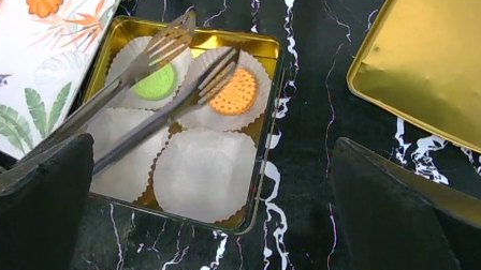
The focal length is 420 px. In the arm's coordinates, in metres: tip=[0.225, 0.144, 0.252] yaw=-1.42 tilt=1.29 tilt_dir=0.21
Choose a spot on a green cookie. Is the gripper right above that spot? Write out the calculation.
Green cookie: pixel (156, 86)
Where the gripper would land: (273, 222)
Error right in the picture ≈ -0.105 m
Error up in the picture ≈ 0.132 m
Picture right, in the arm's axes = (cos(yaw), sin(yaw)) = (cos(-1.42), sin(-1.42)) = (0.150, -0.989)
Picture up, in the arm's axes = (-sin(yaw), cos(yaw)) = (0.989, 0.150)
Move = error right · picture right + error up · picture up = -0.105 · (0.150, -0.989) + 0.132 · (0.989, 0.150) = (0.115, 0.124) m
Target = tip + move = (0.225, 0.144) + (0.115, 0.124) = (0.340, 0.268) m
Length of the move = √(0.115² + 0.124²) = 0.169 m
Lined up (within 0.02 m)? 0.169 ≥ 0.02, so no
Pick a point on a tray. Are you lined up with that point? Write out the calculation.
Tray: pixel (454, 51)
Where the gripper would land: (273, 222)
Error right in the picture ≈ 0.177 m
Error up in the picture ≈ 0.144 m
Picture right, in the arm's axes = (cos(yaw), sin(yaw)) = (cos(-1.42), sin(-1.42)) = (0.150, -0.989)
Picture up, in the arm's axes = (-sin(yaw), cos(yaw)) = (0.989, 0.150)
Move = error right · picture right + error up · picture up = 0.177 · (0.150, -0.989) + 0.144 · (0.989, 0.150) = (0.169, -0.153) m
Target = tip + move = (0.225, 0.144) + (0.169, -0.153) = (0.394, -0.009) m
Length of the move = √(0.169² + (-0.153)²) = 0.228 m
Lined up (within 0.02 m)? 0.228 ≥ 0.02, so no
